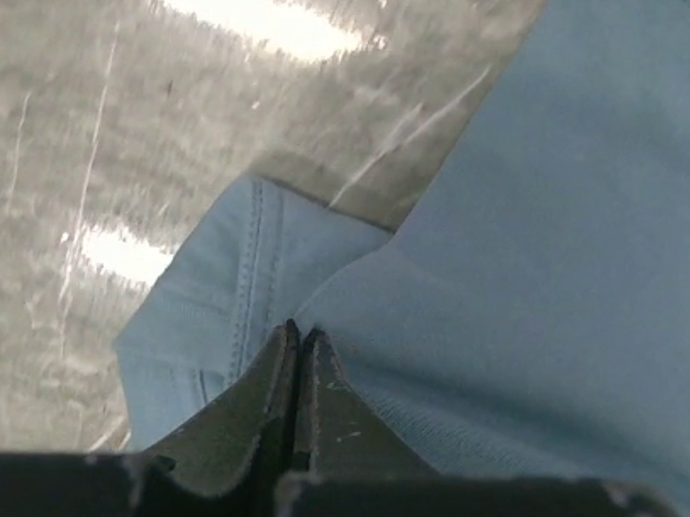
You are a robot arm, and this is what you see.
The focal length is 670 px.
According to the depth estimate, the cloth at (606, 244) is 20.8 centimetres from the camera.
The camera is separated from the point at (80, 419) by 22.4 centimetres.
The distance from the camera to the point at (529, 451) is 21.9 centimetres.
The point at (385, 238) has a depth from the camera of 20.8 centimetres.
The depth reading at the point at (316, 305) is 20.7 centimetres.
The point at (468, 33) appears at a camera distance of 19.3 centimetres.
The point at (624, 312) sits 21.3 centimetres from the camera.
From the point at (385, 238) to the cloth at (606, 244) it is 6.9 centimetres.
